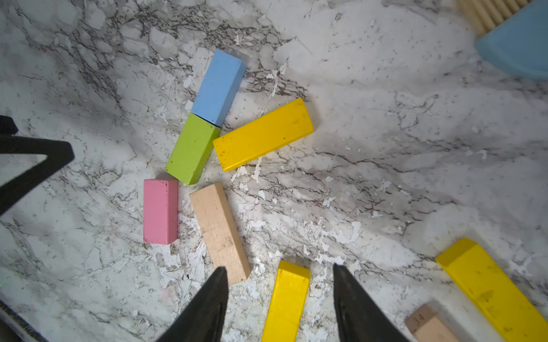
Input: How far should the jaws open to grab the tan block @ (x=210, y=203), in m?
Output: 0.032 m
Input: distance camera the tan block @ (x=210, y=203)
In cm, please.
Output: 18.5 cm
